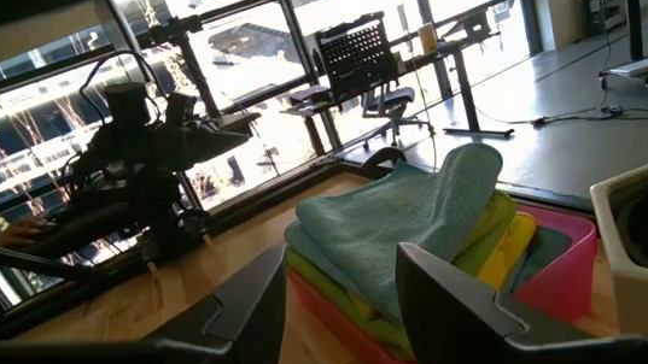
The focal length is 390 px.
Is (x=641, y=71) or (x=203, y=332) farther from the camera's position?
(x=641, y=71)

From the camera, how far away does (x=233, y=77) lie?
10.248 ft

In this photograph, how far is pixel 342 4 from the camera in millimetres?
3343

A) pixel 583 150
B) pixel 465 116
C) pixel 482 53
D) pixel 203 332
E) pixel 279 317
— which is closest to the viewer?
pixel 203 332

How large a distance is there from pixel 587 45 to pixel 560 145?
253.5 cm

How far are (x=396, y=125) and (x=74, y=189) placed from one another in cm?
316.8

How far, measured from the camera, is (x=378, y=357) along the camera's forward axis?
0.915 feet

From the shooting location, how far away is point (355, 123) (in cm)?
356.9

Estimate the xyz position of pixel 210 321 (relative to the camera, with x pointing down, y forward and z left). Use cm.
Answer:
(2.3, 6.2, 1.9)

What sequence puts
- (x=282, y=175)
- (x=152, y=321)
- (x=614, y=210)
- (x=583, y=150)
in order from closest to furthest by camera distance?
1. (x=614, y=210)
2. (x=152, y=321)
3. (x=282, y=175)
4. (x=583, y=150)

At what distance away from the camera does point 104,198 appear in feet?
2.437

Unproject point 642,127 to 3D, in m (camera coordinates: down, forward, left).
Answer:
(-0.320, 2.360, -1.861)

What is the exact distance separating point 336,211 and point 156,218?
1.453ft

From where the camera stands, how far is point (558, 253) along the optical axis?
1.001ft

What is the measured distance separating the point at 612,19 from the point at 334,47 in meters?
3.396

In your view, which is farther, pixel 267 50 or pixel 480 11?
pixel 480 11

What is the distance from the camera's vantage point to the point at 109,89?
23.14 inches

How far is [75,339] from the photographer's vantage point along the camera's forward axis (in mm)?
539

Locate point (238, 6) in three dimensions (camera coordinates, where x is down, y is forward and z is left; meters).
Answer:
(-1.367, 3.045, 0.671)

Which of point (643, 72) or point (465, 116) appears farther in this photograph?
point (465, 116)

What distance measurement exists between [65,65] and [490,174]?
330.8cm

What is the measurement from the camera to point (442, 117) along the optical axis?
371.4 centimetres

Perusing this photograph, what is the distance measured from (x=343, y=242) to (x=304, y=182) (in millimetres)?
498
